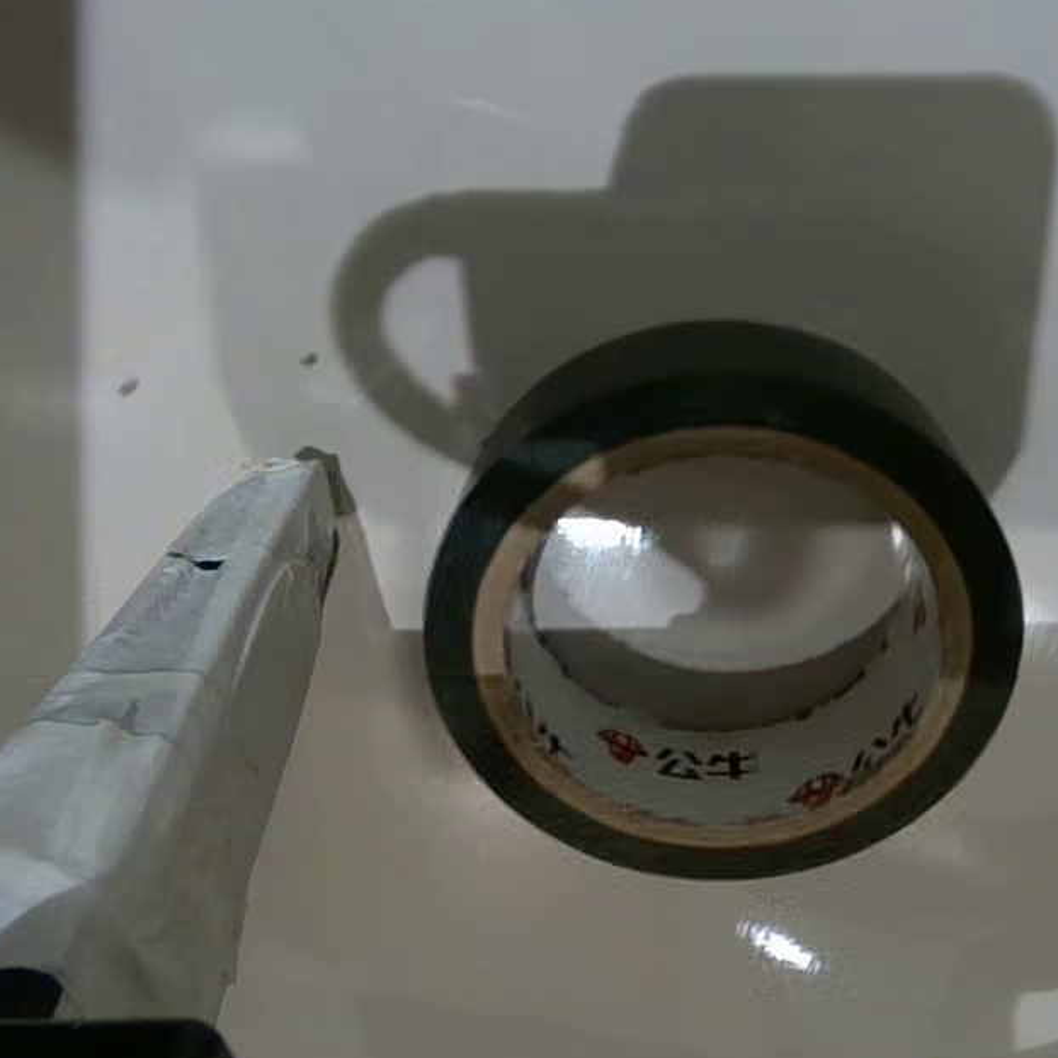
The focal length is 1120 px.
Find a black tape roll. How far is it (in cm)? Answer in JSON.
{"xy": [703, 386], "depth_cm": 11.7}
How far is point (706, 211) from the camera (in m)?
0.119
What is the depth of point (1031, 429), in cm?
13.0
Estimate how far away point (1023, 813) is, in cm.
15.6
